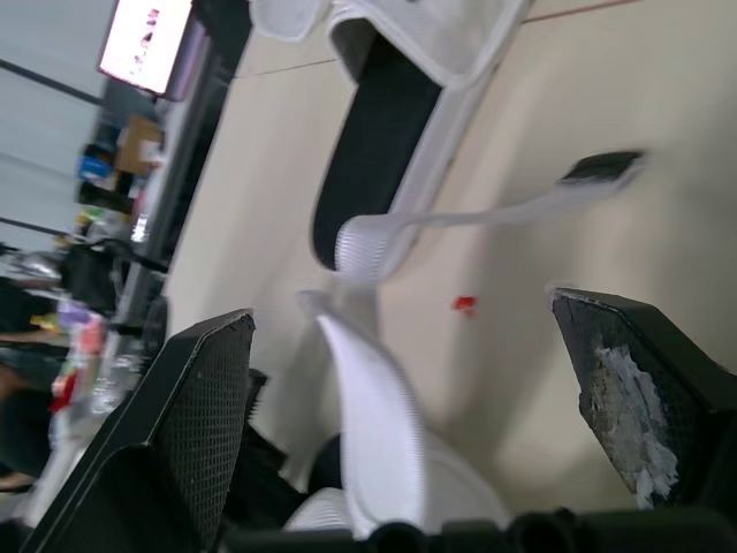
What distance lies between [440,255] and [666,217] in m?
0.10

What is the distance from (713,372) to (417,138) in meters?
0.17

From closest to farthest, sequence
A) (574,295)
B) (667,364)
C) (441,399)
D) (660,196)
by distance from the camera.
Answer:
1. (667,364)
2. (574,295)
3. (660,196)
4. (441,399)

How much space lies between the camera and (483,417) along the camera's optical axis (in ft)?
0.55

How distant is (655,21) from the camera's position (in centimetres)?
15.1

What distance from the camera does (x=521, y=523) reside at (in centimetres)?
5.0

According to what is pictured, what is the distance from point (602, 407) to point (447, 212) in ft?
0.46

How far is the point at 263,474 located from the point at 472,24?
0.772ft

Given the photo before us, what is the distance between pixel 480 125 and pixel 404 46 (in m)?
0.05

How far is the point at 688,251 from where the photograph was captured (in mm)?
126

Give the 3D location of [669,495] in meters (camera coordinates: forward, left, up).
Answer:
(0.065, -0.044, -0.032)

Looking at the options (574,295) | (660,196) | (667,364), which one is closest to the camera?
(667,364)

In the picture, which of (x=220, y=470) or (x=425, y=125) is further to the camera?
(x=425, y=125)

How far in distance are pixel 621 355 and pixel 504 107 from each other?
15.4cm

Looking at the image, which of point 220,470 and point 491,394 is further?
point 491,394

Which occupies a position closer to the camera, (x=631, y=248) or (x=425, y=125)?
(x=631, y=248)

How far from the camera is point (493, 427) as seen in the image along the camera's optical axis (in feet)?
0.54

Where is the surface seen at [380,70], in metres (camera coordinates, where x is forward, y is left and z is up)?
(0.252, -0.005, 0.116)

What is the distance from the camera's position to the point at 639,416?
7.1 centimetres

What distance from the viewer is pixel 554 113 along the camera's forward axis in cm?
17.6

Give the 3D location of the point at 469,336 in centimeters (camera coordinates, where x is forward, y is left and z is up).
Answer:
(18.5, -4.0, -2.5)

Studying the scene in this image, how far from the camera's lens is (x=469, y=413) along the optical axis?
0.17m

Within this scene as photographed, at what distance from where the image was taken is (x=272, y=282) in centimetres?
36.0
